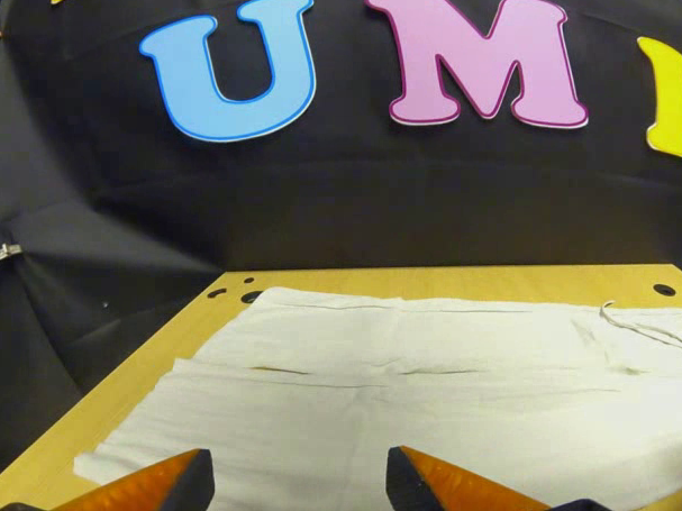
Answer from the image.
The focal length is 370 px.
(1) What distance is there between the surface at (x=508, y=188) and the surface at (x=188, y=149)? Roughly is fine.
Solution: Approx. 575 mm
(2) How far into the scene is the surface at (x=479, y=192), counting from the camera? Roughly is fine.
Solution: Approx. 586 mm
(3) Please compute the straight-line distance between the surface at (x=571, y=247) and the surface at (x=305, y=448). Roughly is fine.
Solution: Approx. 622 mm
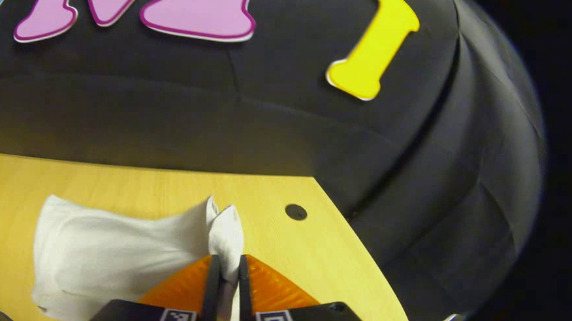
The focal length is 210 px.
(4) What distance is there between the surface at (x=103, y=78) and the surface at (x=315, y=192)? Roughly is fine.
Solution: Approx. 520 mm
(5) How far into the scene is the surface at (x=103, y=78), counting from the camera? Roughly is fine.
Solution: Approx. 173 mm
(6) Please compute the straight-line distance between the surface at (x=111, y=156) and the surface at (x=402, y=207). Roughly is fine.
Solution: Approx. 801 mm
